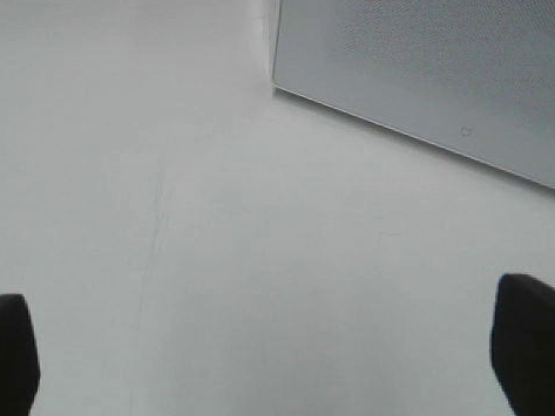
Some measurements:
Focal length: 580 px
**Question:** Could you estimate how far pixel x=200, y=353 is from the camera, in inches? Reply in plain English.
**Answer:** Along the camera's viewing axis, pixel x=200, y=353 is 15.0 inches out.

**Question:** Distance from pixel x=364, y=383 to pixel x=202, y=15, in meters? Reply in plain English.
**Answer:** Pixel x=364, y=383 lies at a distance from pixel x=202, y=15 of about 0.419 meters.

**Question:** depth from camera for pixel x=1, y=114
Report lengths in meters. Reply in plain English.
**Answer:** The camera sees pixel x=1, y=114 at a depth of 0.499 meters.

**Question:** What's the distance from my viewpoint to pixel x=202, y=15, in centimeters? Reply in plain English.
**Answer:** The estimated depth of pixel x=202, y=15 from the camera is 61.4 centimeters.

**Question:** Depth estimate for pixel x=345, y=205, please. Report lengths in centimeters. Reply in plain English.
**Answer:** In camera coordinates, pixel x=345, y=205 has a depth of 46.8 centimeters.

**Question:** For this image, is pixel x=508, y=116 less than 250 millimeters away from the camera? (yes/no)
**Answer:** no

